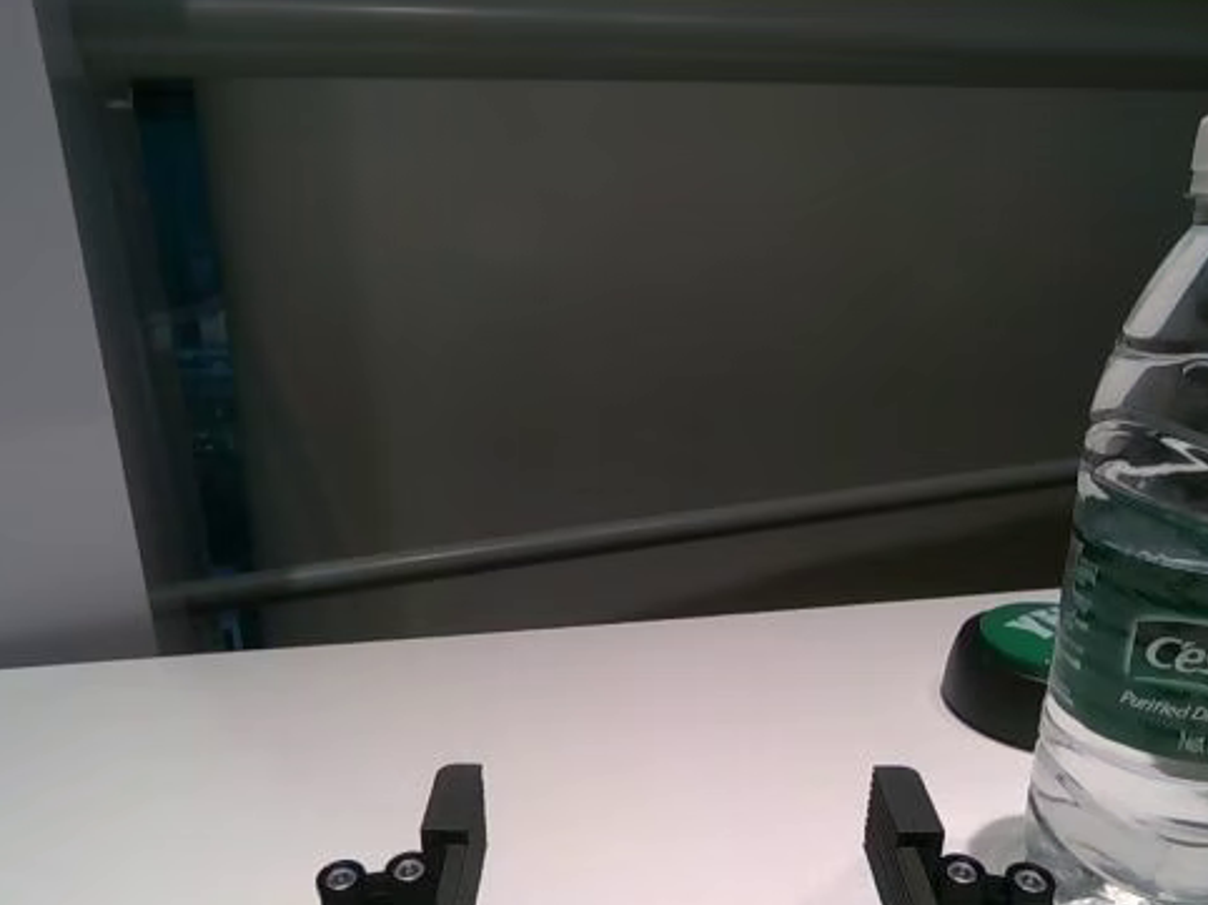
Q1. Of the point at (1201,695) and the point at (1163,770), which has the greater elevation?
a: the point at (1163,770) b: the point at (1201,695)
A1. b

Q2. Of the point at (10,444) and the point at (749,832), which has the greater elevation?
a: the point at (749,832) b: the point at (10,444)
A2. b

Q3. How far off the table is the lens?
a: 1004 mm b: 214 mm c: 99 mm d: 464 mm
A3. b

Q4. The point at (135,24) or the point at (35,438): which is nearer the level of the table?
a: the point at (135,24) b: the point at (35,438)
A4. b

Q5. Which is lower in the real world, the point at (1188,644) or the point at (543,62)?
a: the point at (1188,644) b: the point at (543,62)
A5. a

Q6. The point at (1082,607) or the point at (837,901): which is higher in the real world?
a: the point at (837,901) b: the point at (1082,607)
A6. b

